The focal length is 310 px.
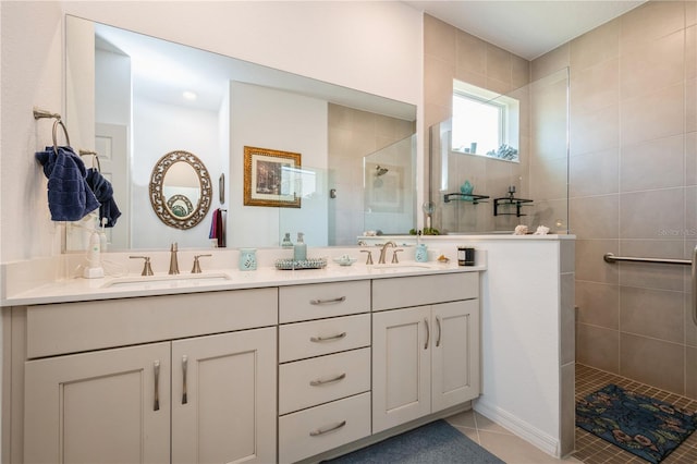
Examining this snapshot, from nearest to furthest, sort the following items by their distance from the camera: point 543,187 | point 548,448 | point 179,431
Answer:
point 179,431 < point 548,448 < point 543,187

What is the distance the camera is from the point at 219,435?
1.12 m

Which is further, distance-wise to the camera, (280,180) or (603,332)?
(603,332)

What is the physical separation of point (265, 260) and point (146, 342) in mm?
794

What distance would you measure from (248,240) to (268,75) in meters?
0.97

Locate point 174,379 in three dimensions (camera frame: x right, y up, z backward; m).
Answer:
(-0.59, -0.50, -1.05)

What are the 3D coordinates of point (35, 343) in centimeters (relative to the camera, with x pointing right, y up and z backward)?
(-91, -32, -89)

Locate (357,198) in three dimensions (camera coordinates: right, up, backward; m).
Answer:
(0.06, 0.23, -2.13)

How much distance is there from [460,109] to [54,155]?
8.48ft

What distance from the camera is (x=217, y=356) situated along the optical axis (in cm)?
111

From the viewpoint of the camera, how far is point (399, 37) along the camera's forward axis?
2301mm

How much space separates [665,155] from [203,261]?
9.96 ft

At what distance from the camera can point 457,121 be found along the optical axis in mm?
2477

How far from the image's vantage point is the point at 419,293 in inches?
62.4

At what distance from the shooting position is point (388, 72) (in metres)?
2.25

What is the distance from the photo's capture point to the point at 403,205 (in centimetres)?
238

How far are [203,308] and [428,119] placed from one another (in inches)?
83.2

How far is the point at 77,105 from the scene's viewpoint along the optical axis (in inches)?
54.7

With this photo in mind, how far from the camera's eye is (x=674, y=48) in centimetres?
208

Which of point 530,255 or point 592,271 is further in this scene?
point 592,271

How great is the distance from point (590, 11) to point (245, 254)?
3.08 metres

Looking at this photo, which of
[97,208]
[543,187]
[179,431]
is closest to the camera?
[179,431]

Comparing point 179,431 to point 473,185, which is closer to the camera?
point 179,431
